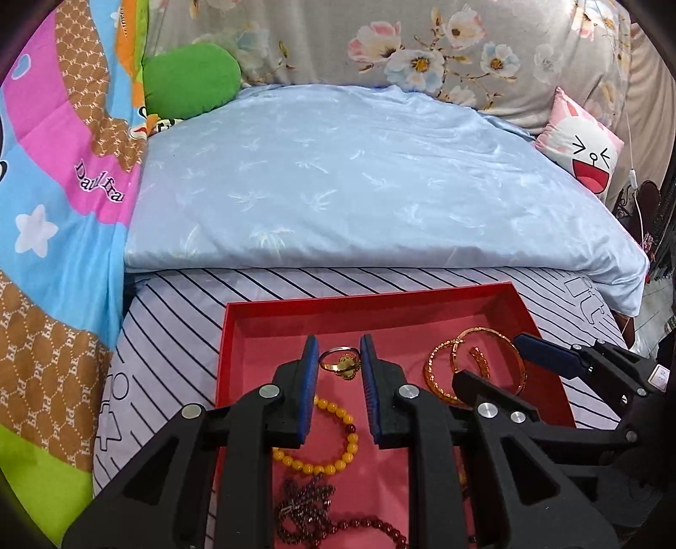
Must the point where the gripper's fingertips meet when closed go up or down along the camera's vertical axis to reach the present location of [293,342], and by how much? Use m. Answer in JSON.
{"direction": "down", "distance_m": 0.020}

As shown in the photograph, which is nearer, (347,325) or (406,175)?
(347,325)

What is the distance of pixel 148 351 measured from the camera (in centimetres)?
18.0

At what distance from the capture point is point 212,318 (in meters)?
0.212

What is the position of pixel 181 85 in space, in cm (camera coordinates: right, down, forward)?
(-43.3, -52.1, 47.1)

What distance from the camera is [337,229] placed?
245mm

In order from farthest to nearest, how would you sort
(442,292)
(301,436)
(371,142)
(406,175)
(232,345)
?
(371,142), (406,175), (442,292), (232,345), (301,436)

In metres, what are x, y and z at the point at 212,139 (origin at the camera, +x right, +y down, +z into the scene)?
(-0.238, -0.256, 0.402)

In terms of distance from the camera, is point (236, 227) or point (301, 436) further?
point (236, 227)

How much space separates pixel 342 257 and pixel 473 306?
0.427ft

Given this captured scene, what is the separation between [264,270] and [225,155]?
23.3 cm

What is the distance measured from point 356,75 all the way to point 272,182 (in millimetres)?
727

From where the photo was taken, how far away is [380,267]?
25.5 centimetres

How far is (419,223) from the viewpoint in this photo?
0.265m

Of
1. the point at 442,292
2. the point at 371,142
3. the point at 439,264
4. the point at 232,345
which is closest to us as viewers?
the point at 232,345

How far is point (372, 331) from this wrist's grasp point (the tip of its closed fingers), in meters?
0.088

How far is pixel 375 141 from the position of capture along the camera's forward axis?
41.7 centimetres

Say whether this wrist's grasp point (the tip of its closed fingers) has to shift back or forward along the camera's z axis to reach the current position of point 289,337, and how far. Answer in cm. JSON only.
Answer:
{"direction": "forward", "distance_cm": 7.3}

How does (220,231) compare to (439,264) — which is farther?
(439,264)

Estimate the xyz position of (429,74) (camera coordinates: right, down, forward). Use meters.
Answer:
(0.329, -0.722, 0.692)

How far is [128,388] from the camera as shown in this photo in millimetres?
153

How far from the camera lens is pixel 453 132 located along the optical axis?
21.75 inches

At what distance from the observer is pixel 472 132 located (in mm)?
591

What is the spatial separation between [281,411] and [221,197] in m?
0.264

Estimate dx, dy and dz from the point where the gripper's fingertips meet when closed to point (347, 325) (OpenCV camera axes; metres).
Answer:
(0.007, 0.006, 0.073)

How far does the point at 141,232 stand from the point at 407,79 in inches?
37.22

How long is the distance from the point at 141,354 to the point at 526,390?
0.341 meters
